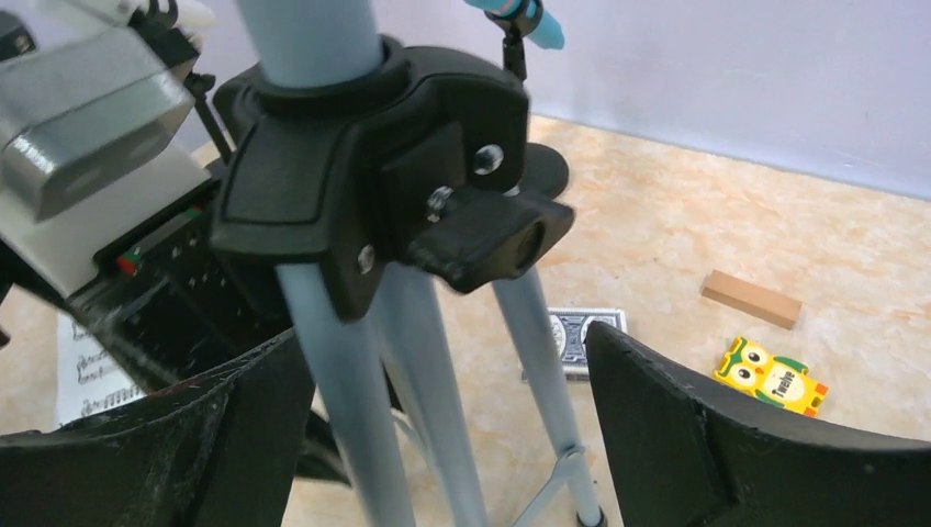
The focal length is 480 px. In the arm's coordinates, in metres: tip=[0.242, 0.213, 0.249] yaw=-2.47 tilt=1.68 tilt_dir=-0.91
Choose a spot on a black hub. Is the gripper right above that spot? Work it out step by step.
Black hub: pixel (351, 165)
Where the gripper would land: (453, 332)
Offset right in the picture ~ -0.015 m
Offset up in the picture ~ -0.005 m (as if seen from straight overhead; perspective puts the point's pixel above the landing spot)
Picture right, in the arm's axes = (cos(yaw), sin(yaw)) = (cos(-2.47), sin(-2.47)) = (-0.783, -0.622)
Picture up, in the arm's axes = (-sin(yaw), cos(yaw)) = (0.622, -0.783)
Move = offset right * picture right + offset up * picture up = -0.015 * (-0.783, -0.622) + (-0.005) * (0.622, -0.783) = (0.009, 0.013) m
Goal = tip + move = (0.242, 0.213) + (0.009, 0.013) = (0.251, 0.226) m
Distance to move = sqrt(0.009**2 + 0.013**2) = 0.016 m
Lined up (within 0.02 m)? 0.016 < 0.02, so yes
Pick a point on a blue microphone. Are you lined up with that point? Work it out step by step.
Blue microphone: pixel (546, 31)
Where the gripper would land: (453, 332)
Offset right in the picture ~ 0.083 m
Offset up in the picture ~ 0.422 m
Picture right, in the arm's axes = (cos(yaw), sin(yaw)) = (cos(-2.47), sin(-2.47)) = (-0.783, -0.622)
Picture up, in the arm's axes = (-sin(yaw), cos(yaw)) = (0.622, -0.783)
Move = offset right * picture right + offset up * picture up = 0.083 * (-0.783, -0.622) + 0.422 * (0.622, -0.783) = (0.197, -0.382) m
Goal = tip + move = (0.242, 0.213) + (0.197, -0.382) = (0.439, -0.169) m
Distance to move = sqrt(0.197**2 + (-0.382)**2) = 0.430 m
Lined up (within 0.02 m)? 0.430 >= 0.02, so no
